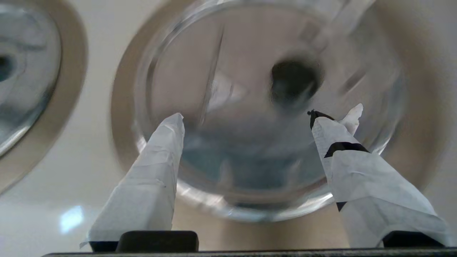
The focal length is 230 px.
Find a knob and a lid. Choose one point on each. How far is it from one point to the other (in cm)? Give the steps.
Knob: pixel (295, 82), depth ≈ 22.5 cm
Lid: pixel (250, 89), depth ≈ 22.9 cm
Offset across the image ≈ 4.4 cm
Depth offset = 22.9 − 22.5 = 0.4 cm
Distance = √(offset across the image² + depth offset²) = √(4.4² + 0.4²) = 4.4 cm
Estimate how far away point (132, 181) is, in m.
0.080
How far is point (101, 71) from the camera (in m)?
0.261
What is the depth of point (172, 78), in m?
0.244
